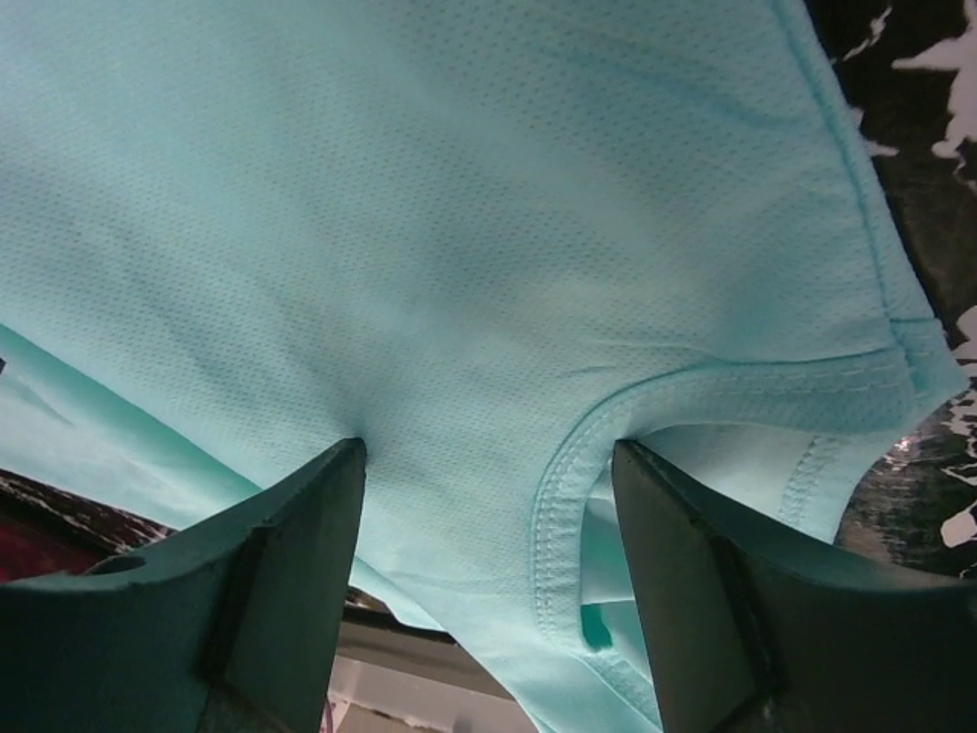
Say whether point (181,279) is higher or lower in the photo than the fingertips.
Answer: higher
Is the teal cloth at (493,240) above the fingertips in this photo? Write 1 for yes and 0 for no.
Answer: 1
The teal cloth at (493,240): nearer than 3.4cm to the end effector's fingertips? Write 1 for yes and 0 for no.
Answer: 0
